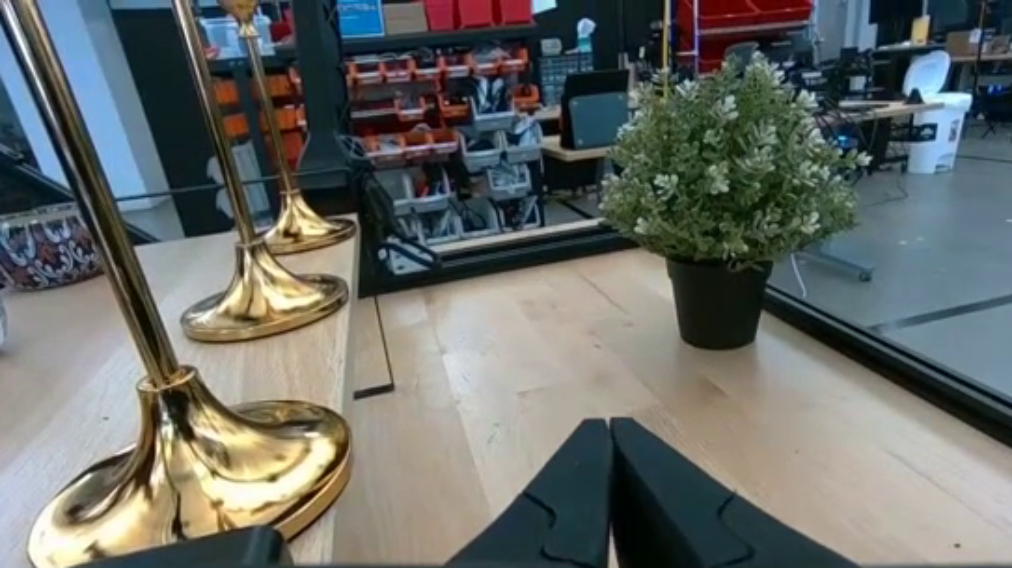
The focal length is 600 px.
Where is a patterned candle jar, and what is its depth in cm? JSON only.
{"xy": [36, 252], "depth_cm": 31.8}
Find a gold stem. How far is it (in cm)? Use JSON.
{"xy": [157, 343], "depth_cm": 12.6}
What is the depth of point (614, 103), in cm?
235.7
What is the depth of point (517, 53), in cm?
230.5
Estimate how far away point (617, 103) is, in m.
2.363
